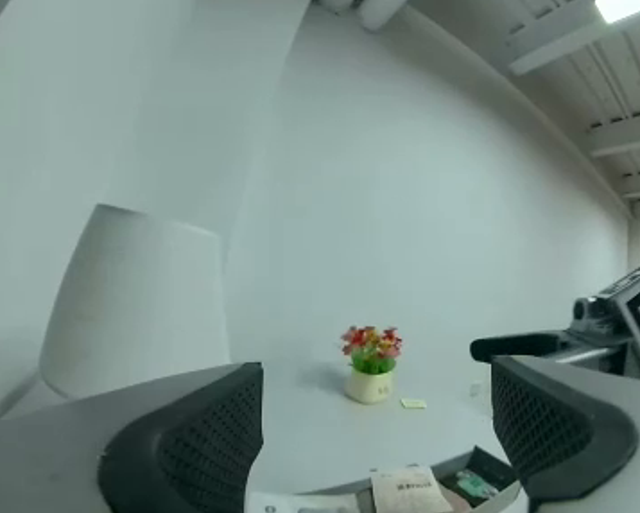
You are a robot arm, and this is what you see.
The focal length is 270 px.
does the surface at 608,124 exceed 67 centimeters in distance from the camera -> yes
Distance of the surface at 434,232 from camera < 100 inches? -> yes
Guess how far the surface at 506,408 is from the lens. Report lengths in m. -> 0.07
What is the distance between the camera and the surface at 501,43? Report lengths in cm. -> 132
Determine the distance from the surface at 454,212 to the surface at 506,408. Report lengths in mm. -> 1431
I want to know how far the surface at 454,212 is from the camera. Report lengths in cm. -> 131
